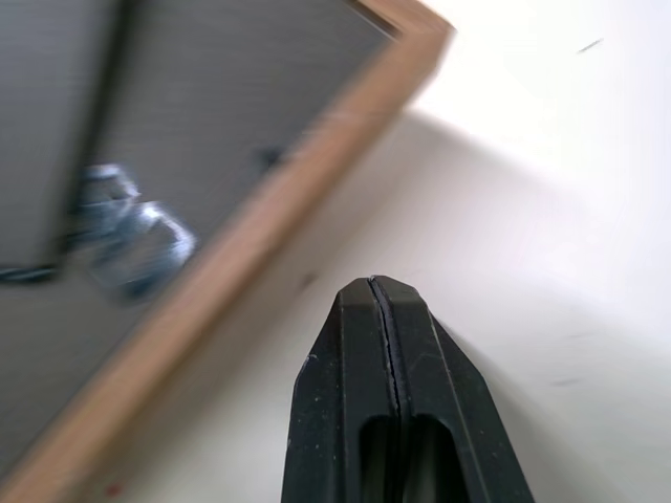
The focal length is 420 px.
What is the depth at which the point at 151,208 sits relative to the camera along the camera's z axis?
4.06 inches

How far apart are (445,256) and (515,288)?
2.0 cm

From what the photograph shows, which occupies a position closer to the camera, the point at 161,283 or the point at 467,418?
the point at 467,418

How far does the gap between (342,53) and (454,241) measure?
5.7 centimetres

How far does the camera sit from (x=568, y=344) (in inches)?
3.94

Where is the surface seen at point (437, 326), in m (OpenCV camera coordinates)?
(0.019, 0.013, 0.074)

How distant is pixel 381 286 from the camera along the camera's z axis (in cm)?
8.6

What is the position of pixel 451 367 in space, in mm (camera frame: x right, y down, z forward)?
(19, 19, 66)

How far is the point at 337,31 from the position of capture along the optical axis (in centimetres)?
10.3

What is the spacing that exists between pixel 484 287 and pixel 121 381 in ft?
0.30

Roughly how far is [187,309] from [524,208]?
9.2 cm

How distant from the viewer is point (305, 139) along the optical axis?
0.10m

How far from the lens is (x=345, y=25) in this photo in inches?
4.07

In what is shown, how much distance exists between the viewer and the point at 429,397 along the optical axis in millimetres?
60

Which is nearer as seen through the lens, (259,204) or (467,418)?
(467,418)

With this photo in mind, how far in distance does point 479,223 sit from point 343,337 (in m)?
0.06

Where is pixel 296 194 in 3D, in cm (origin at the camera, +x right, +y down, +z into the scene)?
(-0.7, -1.3, 9.1)

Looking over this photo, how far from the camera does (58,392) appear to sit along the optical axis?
0.10 metres

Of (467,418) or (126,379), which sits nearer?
(467,418)

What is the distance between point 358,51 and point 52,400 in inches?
4.48

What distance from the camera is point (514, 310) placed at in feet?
0.34
